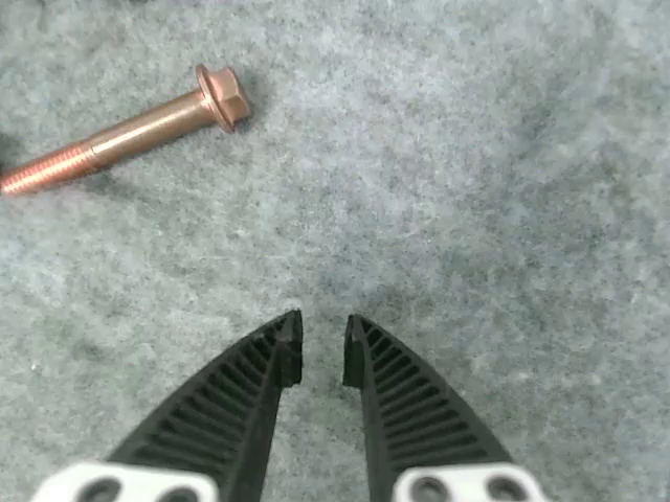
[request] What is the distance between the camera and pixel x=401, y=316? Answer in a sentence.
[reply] The depth of pixel x=401, y=316 is 140 mm.
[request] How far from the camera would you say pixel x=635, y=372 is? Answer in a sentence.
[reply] In this image, the depth of pixel x=635, y=372 is roughly 138 mm.
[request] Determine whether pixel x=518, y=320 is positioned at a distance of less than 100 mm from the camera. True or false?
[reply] false
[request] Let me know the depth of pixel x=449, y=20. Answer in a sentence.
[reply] The camera is separated from pixel x=449, y=20 by 151 mm.
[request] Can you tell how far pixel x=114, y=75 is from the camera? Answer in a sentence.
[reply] Pixel x=114, y=75 sits 148 mm from the camera.
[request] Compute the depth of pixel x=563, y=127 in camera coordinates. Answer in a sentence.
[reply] Seen from the camera, pixel x=563, y=127 lies at a depth of 147 mm.
